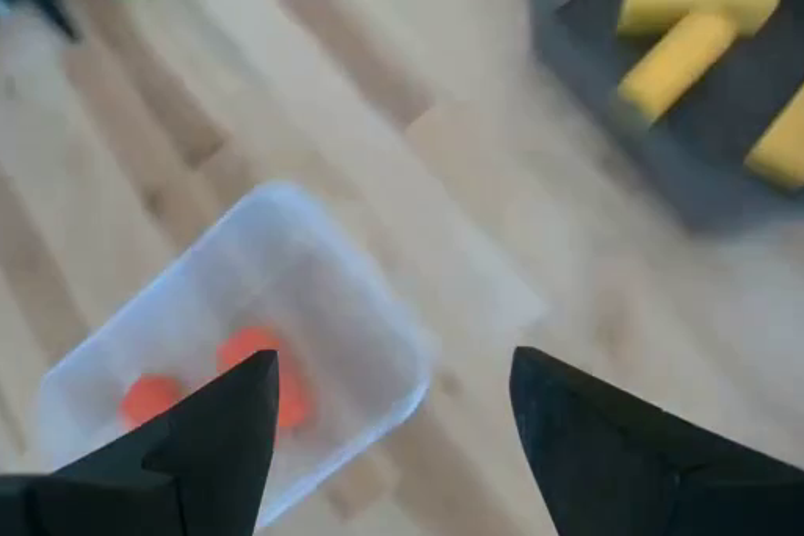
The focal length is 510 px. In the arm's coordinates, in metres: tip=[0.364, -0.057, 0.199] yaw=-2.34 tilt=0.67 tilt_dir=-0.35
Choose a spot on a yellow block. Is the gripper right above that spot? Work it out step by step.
Yellow block: at (680, 57)
Where the gripper would land: (473, 400)
Error right in the image ≈ 0.123 m
Error up in the image ≈ 0.178 m
Image right, in the arm's axes = (cos(yaw), sin(yaw)) = (cos(-2.34), sin(-2.34)) = (-0.696, -0.718)
Image up, in the arm's axes = (-sin(yaw), cos(yaw)) = (0.718, -0.696)
Move = error right × image right + error up × image up = 0.123 × (-0.696, -0.718) + 0.178 × (0.718, -0.696) = (0.042, -0.212) m
Target = tip + move = (0.364, -0.057) + (0.042, -0.212) = (0.406, -0.269) m
Distance to move = √(0.042² + (-0.212)²) = 0.216 m
Lined up (within 0.02 m)? 0.216 ≥ 0.02, so no
